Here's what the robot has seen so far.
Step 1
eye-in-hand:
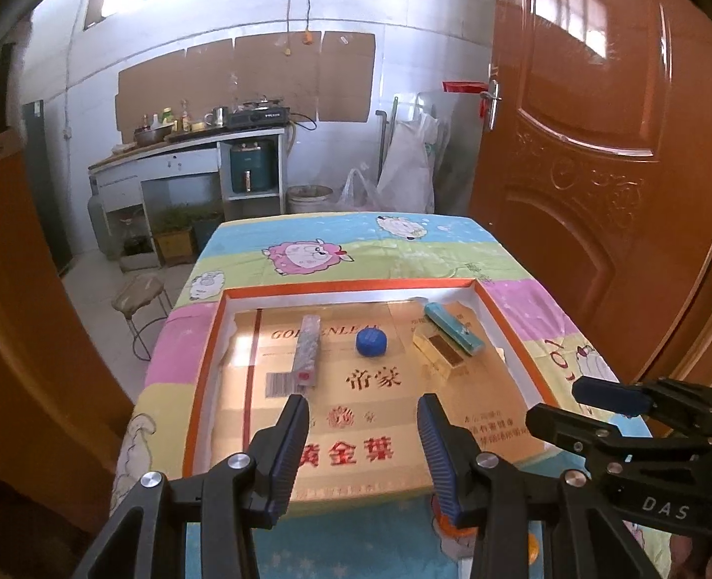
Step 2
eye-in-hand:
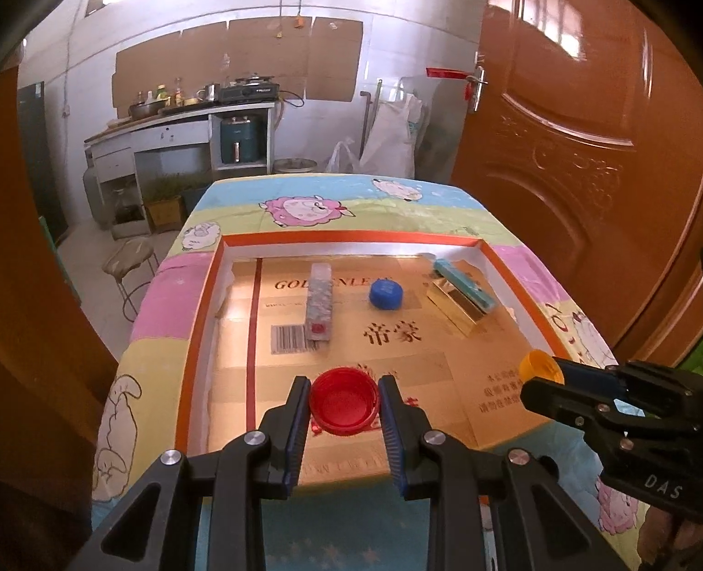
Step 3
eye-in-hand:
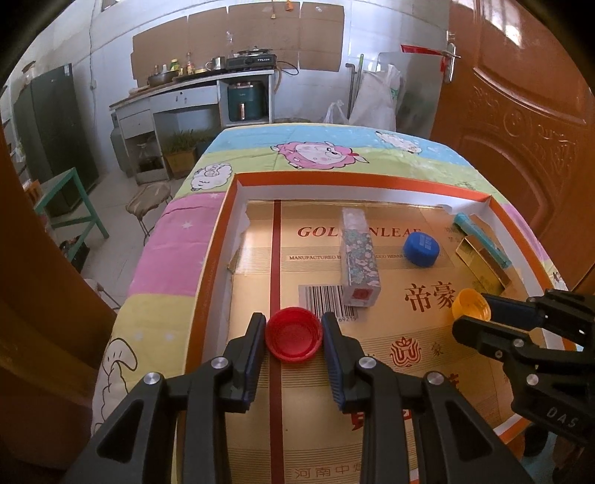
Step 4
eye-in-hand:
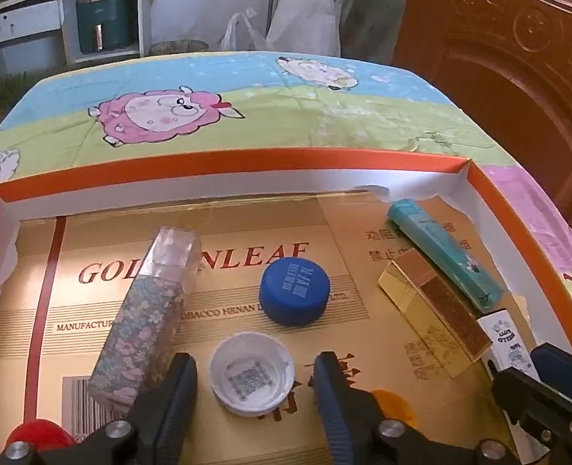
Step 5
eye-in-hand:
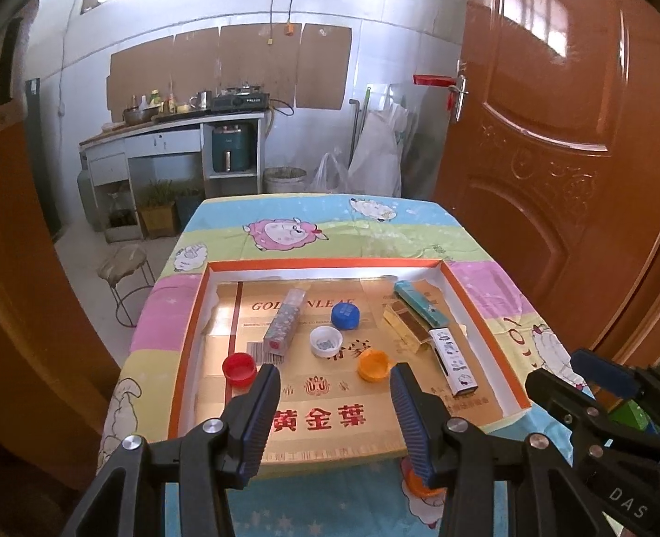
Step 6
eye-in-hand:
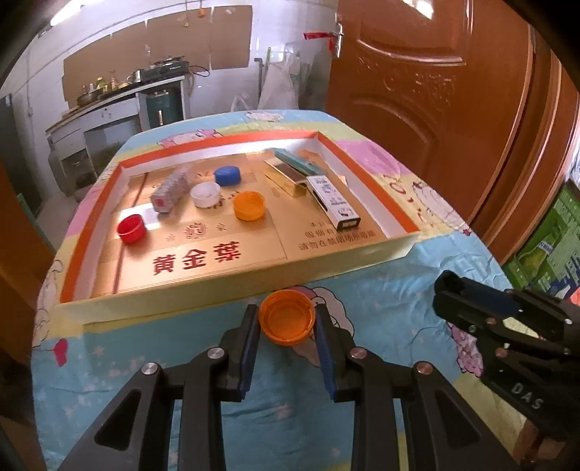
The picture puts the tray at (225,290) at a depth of 0.138 meters.
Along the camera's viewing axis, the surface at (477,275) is 0.181 meters out.
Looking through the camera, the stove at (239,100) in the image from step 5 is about 1.263 meters away.
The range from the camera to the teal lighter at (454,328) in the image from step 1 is 0.310 meters.
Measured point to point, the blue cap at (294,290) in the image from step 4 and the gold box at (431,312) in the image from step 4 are 0.060 meters apart.
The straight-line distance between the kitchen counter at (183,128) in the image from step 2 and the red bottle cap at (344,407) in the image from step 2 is 1.619 meters.
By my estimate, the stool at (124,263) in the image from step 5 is 0.965 meters from the camera.
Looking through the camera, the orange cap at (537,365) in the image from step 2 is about 0.129 meters away.
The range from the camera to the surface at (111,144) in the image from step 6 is 1.253 meters.
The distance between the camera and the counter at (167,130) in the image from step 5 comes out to 1.268 meters.
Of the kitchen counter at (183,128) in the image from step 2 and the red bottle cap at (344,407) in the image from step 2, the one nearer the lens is the red bottle cap.
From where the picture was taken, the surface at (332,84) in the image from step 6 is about 0.794 meters away.
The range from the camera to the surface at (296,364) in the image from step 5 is 0.249 meters.
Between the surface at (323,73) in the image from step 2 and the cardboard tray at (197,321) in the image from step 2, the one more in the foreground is the cardboard tray at (197,321) in the image from step 2.
